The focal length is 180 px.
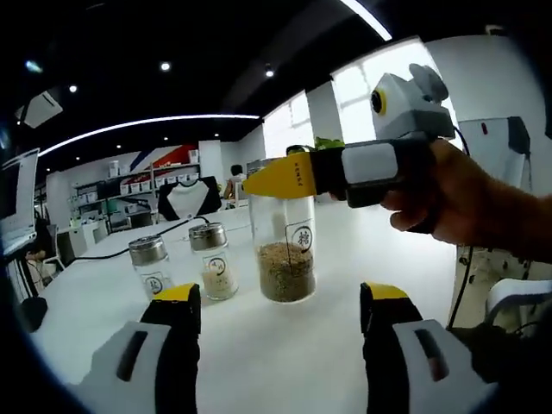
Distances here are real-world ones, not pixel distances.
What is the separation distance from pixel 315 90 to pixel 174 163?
4085 mm

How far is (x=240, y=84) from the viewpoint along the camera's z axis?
9.234 ft

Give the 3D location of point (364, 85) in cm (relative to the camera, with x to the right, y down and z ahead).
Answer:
(121.8, -177.9, 203.7)

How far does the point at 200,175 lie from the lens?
15.532 ft

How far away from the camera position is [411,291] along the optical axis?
14.2cm

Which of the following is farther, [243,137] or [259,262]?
[243,137]

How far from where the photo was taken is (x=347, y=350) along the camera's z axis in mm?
97

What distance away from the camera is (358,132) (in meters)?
2.36

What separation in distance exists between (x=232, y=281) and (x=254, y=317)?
0.194ft

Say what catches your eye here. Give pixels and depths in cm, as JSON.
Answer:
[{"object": "bottle", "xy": [285, 246], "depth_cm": 13.5}, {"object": "table", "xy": [328, 345], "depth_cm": 10.7}]

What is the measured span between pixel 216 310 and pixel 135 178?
540.1cm

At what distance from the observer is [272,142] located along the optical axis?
415.8cm

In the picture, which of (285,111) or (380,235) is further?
(285,111)

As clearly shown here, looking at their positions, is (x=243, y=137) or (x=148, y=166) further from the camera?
(x=243, y=137)

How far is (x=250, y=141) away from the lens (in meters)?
4.92

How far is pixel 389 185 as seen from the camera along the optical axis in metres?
0.11

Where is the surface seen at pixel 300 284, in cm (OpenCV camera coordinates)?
(1.5, 6.3, 13.7)

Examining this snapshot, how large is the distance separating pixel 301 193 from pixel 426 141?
92mm
